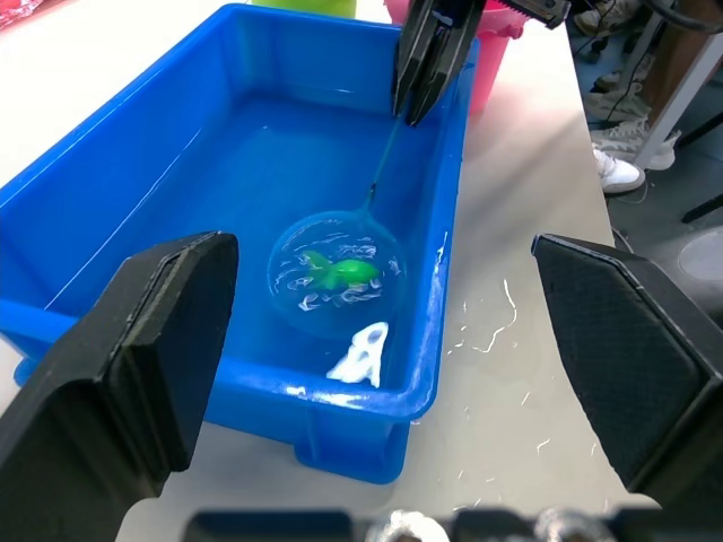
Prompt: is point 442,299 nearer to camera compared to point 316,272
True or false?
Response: true

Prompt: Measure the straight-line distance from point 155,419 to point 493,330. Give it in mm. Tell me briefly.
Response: roughly 207 mm

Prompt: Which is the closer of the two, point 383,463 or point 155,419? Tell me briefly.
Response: Point 155,419 is nearer.

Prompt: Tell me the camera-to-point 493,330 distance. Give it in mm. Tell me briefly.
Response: The camera is 243 mm from point 493,330.

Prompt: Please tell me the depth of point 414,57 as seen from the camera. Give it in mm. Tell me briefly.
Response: I'd say 221 mm.

